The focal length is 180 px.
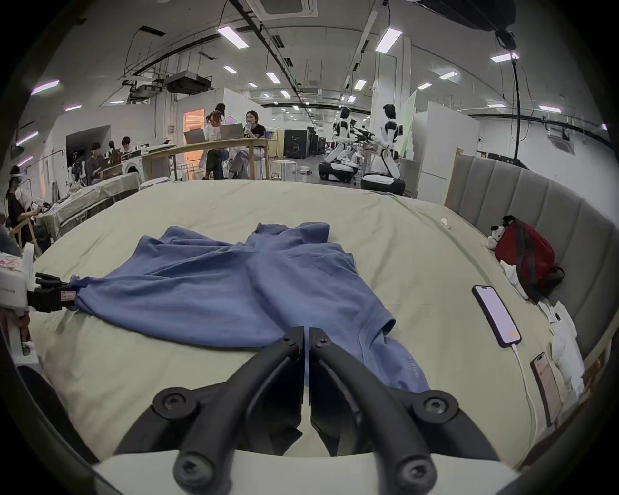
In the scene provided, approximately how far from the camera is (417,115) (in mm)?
2385

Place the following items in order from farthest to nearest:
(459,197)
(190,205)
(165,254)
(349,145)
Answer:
(349,145), (459,197), (190,205), (165,254)

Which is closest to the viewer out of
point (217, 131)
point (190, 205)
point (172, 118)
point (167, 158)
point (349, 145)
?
point (190, 205)

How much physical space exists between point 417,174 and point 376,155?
971mm

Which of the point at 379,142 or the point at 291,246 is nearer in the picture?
the point at 291,246

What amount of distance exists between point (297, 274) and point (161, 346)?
213 mm

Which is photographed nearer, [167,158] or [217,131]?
[217,131]

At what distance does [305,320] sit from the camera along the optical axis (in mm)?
191

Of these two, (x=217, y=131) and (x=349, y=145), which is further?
(x=349, y=145)

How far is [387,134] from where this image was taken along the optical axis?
218.9cm

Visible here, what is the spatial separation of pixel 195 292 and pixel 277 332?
0.144 m

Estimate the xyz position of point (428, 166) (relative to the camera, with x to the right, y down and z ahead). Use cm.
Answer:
(188.0, -128.6, 233.4)

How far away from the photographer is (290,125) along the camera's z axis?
6929 millimetres

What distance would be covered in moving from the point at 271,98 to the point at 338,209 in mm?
8739

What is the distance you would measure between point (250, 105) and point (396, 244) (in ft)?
29.855

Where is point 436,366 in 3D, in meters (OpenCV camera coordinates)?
(0.162, 0.151, 0.165)

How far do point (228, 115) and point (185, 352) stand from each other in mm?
7689

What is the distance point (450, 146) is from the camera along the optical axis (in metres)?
2.033

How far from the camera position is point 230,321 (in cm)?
21.1

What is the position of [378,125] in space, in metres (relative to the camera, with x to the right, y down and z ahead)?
(2.063, -3.646, 4.434)

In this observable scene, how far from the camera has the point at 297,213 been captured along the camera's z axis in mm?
549

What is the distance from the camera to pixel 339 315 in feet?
0.647

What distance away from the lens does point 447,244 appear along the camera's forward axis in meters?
0.456
